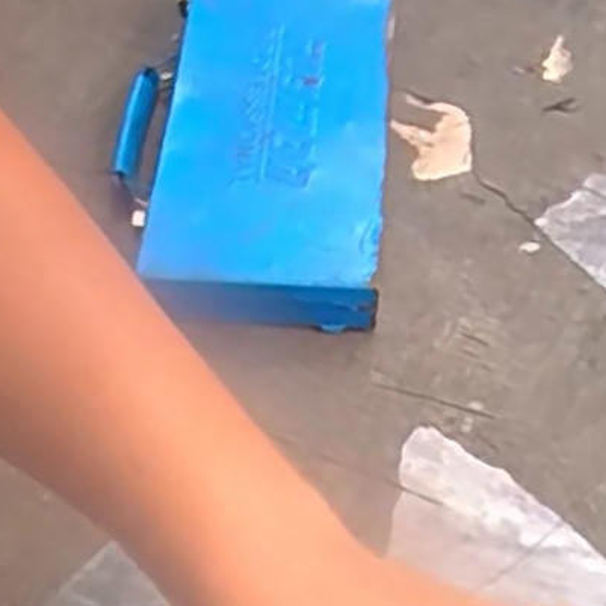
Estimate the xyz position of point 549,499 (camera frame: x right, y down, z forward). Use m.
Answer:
(0.141, 0.113, 0.594)

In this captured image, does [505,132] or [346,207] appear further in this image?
[505,132]

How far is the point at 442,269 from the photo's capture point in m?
0.676

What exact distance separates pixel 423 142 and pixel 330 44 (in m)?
0.096

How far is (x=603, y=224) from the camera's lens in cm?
69.8

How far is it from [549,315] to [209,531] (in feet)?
1.355

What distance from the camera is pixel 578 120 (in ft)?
2.475

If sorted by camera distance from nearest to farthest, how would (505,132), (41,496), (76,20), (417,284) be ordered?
(41,496) < (417,284) < (505,132) < (76,20)

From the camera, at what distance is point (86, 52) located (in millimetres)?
819

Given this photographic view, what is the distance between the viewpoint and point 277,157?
68.0 cm

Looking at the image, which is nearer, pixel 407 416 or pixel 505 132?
pixel 407 416

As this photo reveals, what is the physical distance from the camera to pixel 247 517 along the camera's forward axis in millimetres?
297

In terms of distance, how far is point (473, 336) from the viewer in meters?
0.653

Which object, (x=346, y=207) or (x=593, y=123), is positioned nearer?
(x=346, y=207)

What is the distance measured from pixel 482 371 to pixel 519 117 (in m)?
0.214

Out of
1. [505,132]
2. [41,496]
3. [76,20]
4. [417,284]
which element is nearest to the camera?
[41,496]

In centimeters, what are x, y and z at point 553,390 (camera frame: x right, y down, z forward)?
(15.2, 5.4, 63.2)

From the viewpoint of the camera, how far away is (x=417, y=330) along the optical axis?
0.658 meters

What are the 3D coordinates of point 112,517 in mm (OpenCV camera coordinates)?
(-58, 65, 306)

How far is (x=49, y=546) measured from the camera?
1.898 feet

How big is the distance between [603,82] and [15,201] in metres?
0.558

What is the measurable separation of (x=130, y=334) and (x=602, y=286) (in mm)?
432

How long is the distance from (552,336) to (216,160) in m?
0.244
